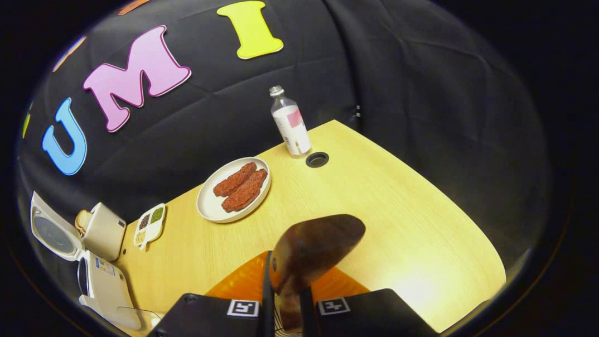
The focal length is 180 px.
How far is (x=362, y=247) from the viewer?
225mm

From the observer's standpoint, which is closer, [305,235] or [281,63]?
[305,235]

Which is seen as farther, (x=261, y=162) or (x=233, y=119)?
(x=233, y=119)

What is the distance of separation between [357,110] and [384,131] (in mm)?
168

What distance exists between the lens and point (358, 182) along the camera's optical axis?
1.063ft

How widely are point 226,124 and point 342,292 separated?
0.59 m

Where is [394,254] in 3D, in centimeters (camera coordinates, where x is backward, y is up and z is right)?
(-19.8, -13.3, 13.7)

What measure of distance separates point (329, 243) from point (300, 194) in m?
0.28

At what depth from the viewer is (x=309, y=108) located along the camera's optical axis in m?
0.66

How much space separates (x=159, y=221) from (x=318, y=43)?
87.8 centimetres

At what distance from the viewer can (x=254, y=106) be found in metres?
0.56

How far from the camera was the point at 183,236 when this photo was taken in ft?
1.09

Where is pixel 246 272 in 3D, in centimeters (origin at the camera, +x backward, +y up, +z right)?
(-9.6, -7.8, -3.3)

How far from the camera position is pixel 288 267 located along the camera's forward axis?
0.216 feet

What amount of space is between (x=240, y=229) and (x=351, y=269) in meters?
0.22

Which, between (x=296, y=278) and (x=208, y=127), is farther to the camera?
(x=208, y=127)

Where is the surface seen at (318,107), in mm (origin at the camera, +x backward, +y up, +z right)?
(-673, 274, 80)

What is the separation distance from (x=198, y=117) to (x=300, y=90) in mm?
374

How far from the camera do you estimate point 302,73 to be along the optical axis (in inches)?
22.55

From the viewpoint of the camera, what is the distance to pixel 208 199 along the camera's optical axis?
40.4 cm

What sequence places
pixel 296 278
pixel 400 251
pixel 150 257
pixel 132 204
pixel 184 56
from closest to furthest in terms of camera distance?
pixel 296 278, pixel 400 251, pixel 150 257, pixel 184 56, pixel 132 204

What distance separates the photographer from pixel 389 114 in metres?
0.65

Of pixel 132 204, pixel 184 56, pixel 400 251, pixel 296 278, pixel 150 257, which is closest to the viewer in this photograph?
pixel 296 278
